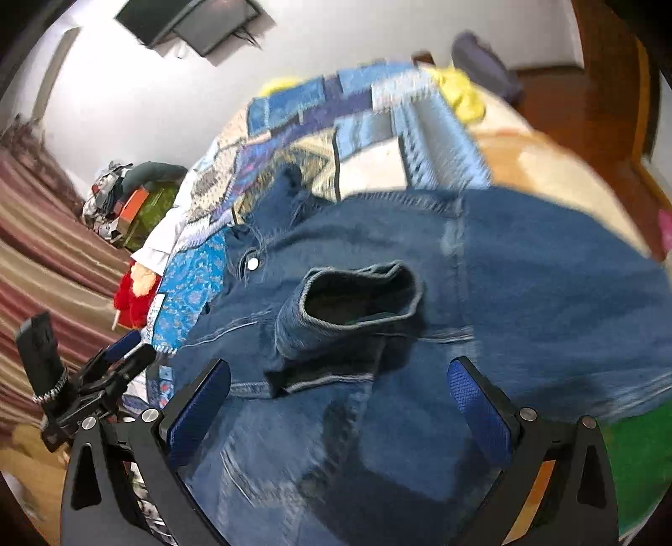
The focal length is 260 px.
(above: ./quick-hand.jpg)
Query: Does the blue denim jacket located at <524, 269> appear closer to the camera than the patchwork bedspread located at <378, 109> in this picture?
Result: Yes
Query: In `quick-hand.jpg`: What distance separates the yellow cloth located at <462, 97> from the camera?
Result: 0.302 m
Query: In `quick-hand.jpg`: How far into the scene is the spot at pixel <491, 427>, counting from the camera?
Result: 0.065 m
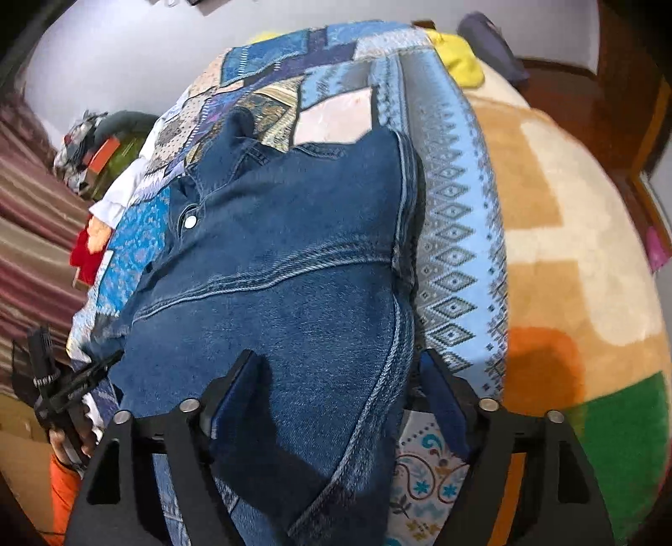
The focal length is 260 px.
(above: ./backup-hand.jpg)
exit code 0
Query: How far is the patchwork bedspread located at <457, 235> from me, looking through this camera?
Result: 0.134 m
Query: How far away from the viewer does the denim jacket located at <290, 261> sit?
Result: 0.139 m
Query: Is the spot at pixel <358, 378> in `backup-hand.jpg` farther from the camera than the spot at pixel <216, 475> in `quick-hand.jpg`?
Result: No
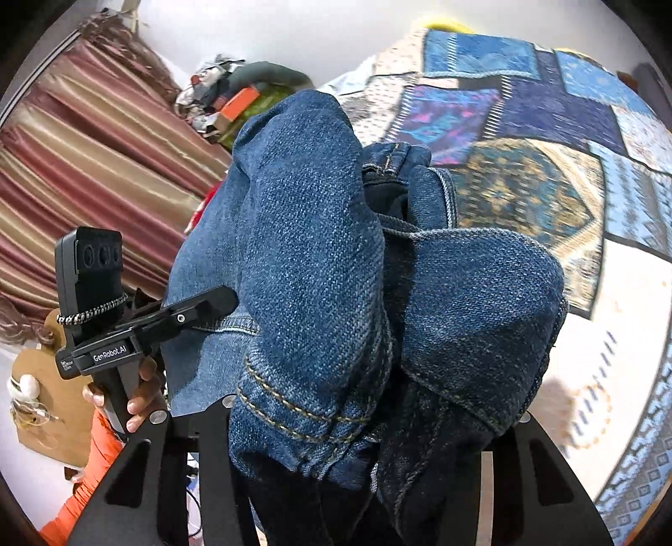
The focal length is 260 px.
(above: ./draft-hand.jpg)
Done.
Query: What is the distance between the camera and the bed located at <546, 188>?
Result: 0.179 m
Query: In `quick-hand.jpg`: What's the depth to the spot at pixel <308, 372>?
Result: 0.190 m
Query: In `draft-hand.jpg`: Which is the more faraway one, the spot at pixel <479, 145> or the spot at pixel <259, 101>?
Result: The spot at pixel <259, 101>
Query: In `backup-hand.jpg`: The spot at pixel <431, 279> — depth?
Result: 0.134 m
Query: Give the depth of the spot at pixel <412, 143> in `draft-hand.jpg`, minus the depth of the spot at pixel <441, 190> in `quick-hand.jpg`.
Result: 0.154 m
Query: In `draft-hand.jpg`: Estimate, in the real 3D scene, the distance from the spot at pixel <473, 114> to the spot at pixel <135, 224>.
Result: 1.817 m
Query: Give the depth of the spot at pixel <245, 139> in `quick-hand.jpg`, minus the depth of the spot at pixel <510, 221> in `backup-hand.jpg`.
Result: 0.524 m
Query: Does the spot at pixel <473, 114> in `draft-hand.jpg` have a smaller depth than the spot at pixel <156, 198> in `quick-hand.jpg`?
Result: Yes
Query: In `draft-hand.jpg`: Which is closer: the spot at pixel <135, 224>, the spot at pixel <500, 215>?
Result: The spot at pixel <500, 215>
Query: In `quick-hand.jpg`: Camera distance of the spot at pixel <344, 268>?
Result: 0.247 m
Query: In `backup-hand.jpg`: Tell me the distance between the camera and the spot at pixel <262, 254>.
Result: 0.154 m
